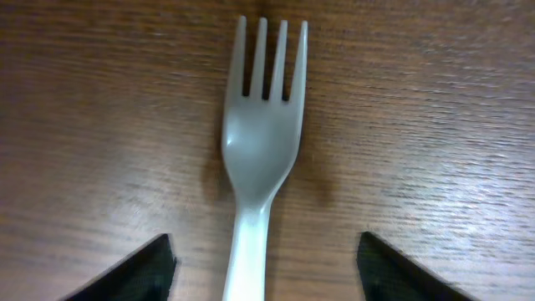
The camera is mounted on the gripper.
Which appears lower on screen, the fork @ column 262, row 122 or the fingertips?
The fingertips.
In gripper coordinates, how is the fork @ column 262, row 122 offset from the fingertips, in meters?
0.001 meters left, 0.043 meters up, 0.009 meters forward.
